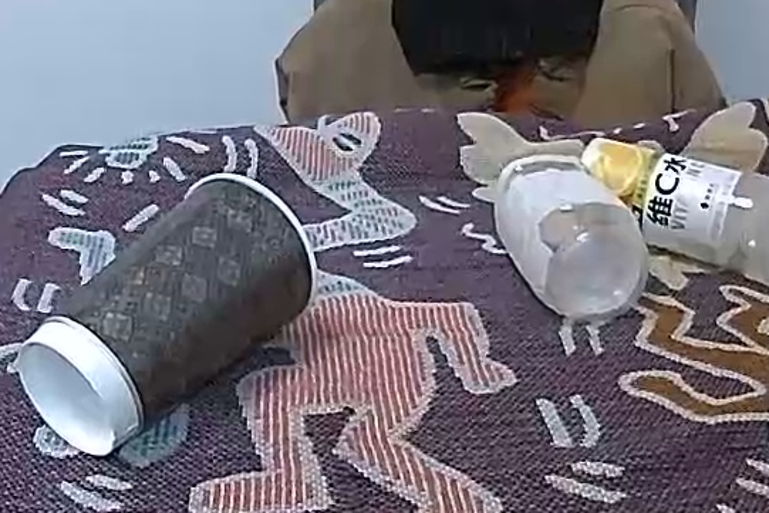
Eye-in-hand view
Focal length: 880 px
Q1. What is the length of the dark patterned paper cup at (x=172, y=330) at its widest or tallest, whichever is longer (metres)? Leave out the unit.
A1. 0.153

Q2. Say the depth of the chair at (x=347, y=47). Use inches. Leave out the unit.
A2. 45.7

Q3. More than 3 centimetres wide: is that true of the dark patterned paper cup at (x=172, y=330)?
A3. Yes

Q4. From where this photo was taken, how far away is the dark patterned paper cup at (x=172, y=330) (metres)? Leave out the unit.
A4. 0.366

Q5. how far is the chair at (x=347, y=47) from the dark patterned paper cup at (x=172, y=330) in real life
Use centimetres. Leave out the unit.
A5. 88.4

